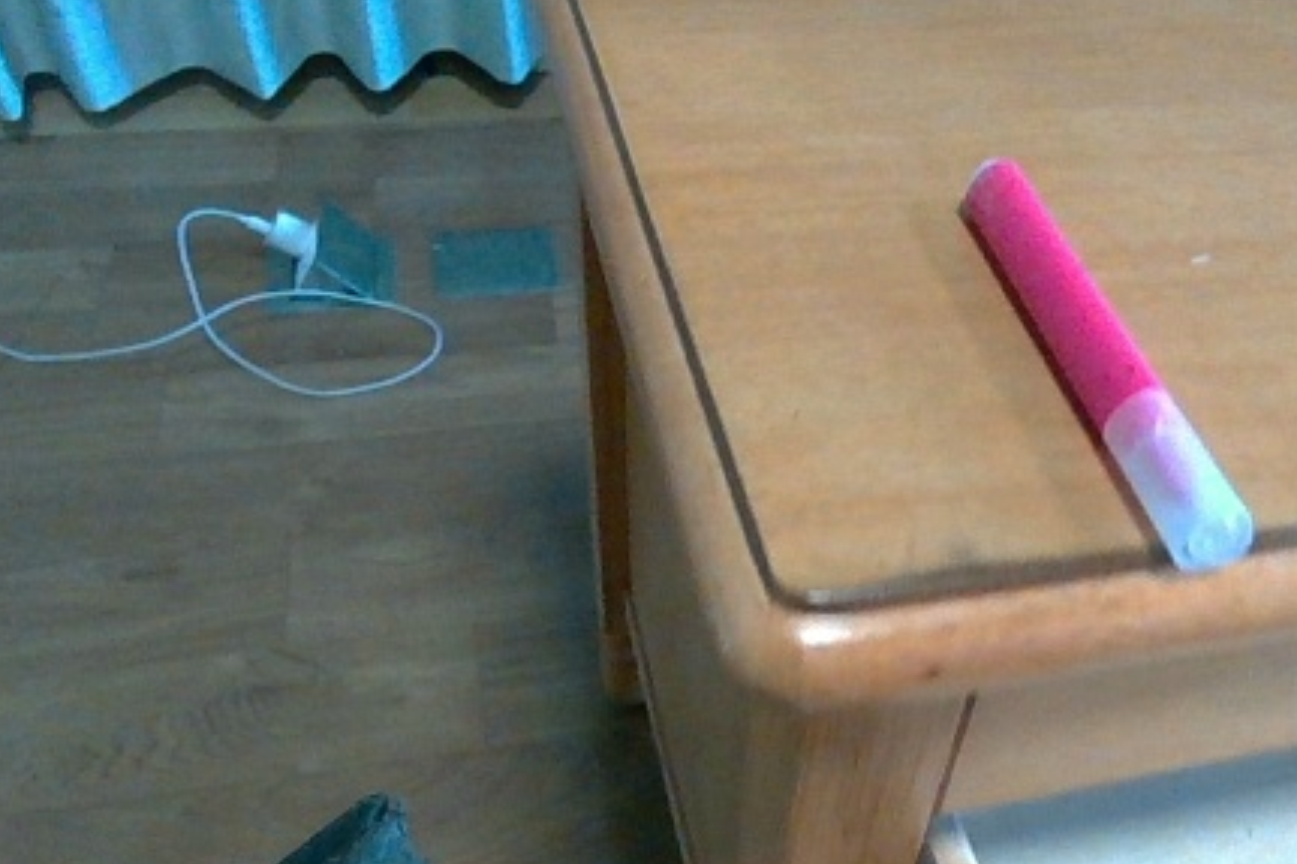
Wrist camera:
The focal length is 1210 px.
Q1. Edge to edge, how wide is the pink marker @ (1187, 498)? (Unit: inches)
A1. roughly 0.6 inches

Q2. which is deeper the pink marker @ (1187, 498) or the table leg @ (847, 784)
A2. the table leg

